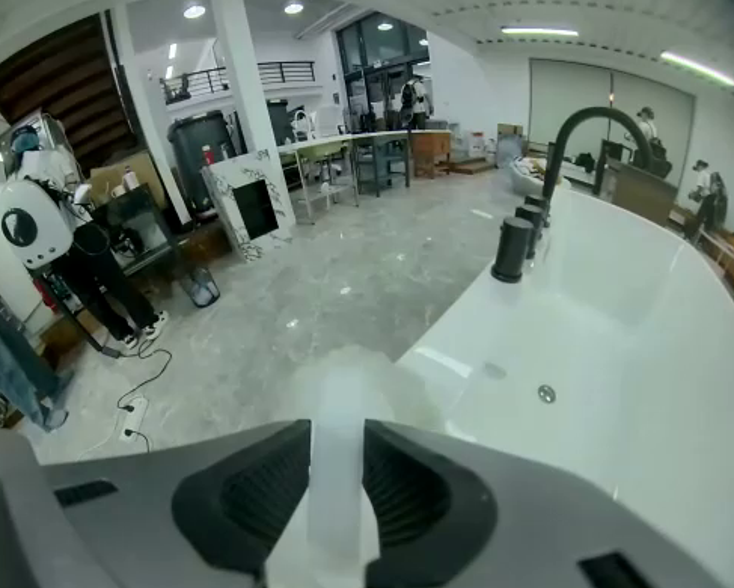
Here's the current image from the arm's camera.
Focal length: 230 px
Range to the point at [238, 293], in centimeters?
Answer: 137.5 centimeters
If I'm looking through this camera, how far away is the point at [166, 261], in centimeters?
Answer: 160.6 centimeters
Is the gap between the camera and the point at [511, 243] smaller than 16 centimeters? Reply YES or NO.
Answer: NO
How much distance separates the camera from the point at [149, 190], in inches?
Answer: 38.6 inches
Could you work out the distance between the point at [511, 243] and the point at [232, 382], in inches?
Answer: 40.8 inches
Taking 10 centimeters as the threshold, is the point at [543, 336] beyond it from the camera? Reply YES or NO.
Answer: YES
